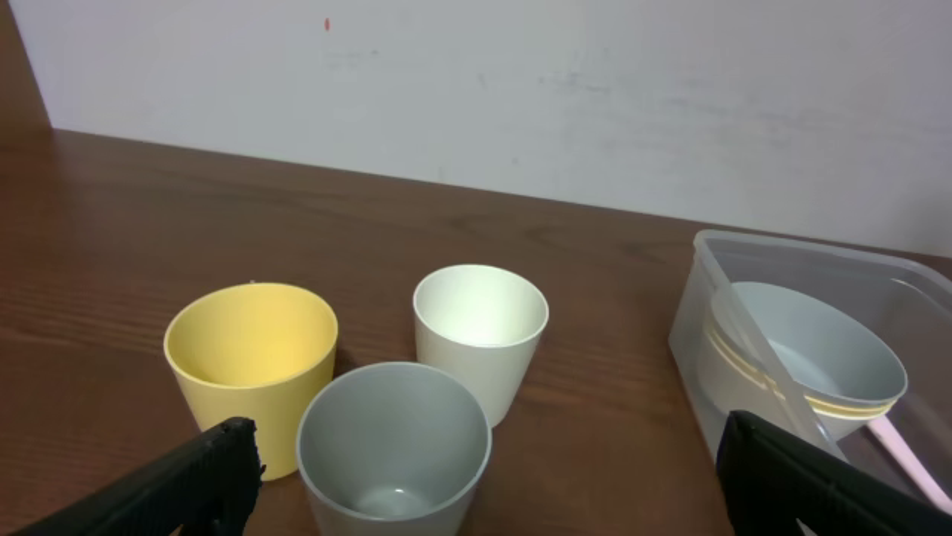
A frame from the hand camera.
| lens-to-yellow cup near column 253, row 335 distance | 26.9 cm |
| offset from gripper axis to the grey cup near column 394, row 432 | 4.2 cm to the left; 10.7 cm down |
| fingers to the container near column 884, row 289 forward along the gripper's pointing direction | 24.4 cm |
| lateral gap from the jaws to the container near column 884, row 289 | 30.2 cm to the right |
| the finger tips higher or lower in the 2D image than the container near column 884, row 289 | Lower |
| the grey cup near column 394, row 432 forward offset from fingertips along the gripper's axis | 10.9 cm |
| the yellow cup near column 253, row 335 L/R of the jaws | Left |
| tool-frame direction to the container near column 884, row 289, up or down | Down |
